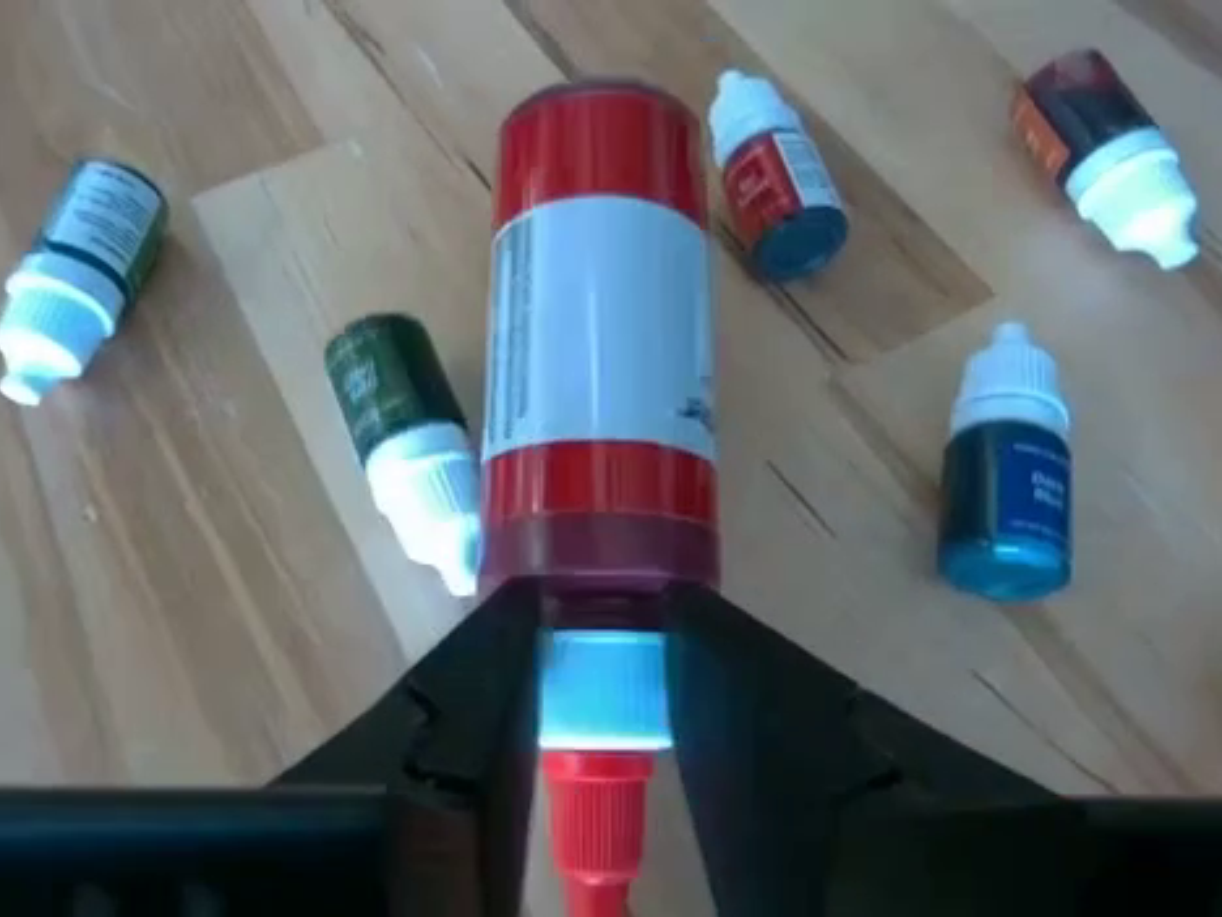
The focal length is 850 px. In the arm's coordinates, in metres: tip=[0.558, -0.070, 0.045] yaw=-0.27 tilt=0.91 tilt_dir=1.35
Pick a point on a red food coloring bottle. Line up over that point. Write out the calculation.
Red food coloring bottle: at (601, 340)
Going straight down, the gripper lands at: (616, 625)
Error right in the image ≈ -0.001 m
Error up in the image ≈ 0.032 m
Image right, in the arm's axes = (cos(yaw), sin(yaw)) = (cos(-0.27), sin(-0.27)) = (0.964, -0.267)
Image up, in the arm's axes = (-sin(yaw), cos(yaw)) = (0.267, 0.964)
Move = error right * image right + error up * image up = -0.001 * (0.964, -0.267) + 0.032 * (0.267, 0.964) = (0.008, 0.031) m
New position = tip + move = (0.558, -0.070) + (0.008, 0.031) = (0.566, -0.039) m
Distance to move = sqrt(0.008^2 + 0.031^2) = 0.032 m
Already lined up (within 0.02 m)? 0.032 >= 0.02, so no
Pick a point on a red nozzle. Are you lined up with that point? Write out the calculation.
Red nozzle: at (594, 824)
Going straight down, the gripper lands at: (616, 625)
Error right in the image ≈ -0.004 m
Error up in the image ≈ -0.023 m
Image right, in the arm's axes = (cos(yaw), sin(yaw)) = (cos(-0.27), sin(-0.27)) = (0.964, -0.267)
Image up, in the arm's axes = (-sin(yaw), cos(yaw)) = (0.267, 0.964)
Move = error right * image right + error up * image up = -0.004 * (0.964, -0.267) + (-0.023) * (0.267, 0.964) = (-0.010, -0.021) m
New position = tip + move = (0.558, -0.070) + (-0.010, -0.021) = (0.548, -0.091) m
Distance to move = sqrt((-0.010)^2 + (-0.021)^2) = 0.023 m
Lined up (within 0.02 m)? 0.023 >= 0.02, so no
